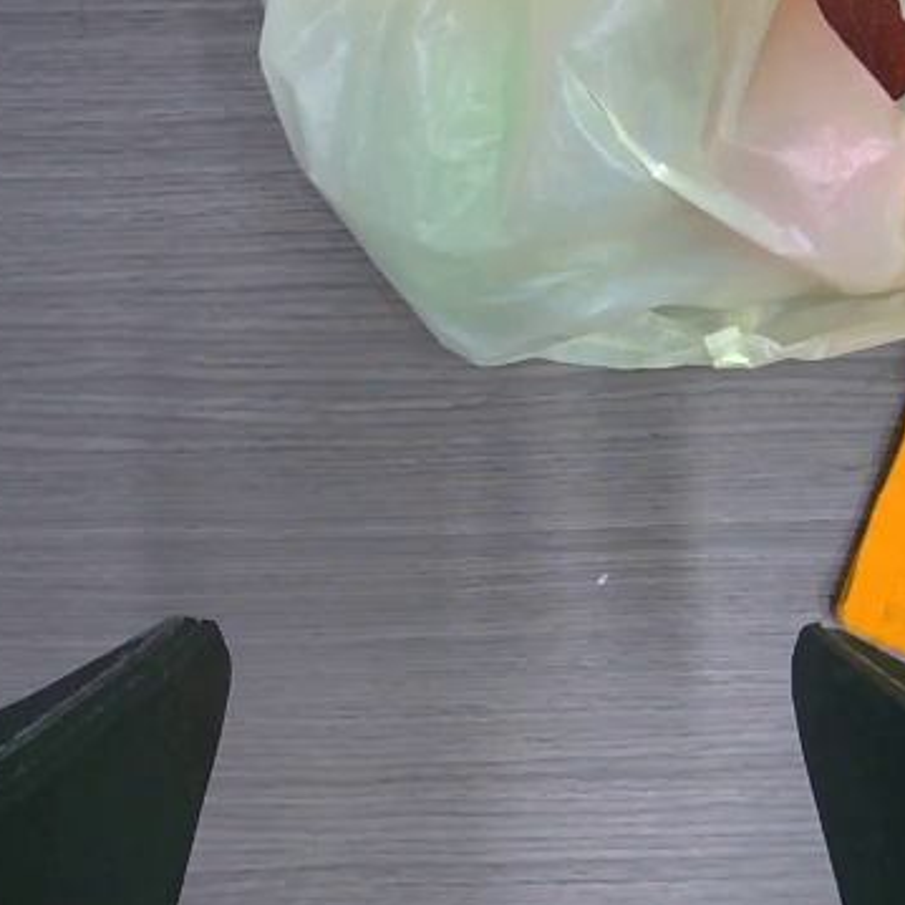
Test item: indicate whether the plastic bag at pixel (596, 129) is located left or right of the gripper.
To bring the tool in line with the plastic bag at pixel (596, 129), nudge it right.
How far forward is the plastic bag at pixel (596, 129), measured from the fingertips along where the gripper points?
Only counting the approach direction, the plastic bag at pixel (596, 129) is forward of the fingertip plane by 102 millimetres.
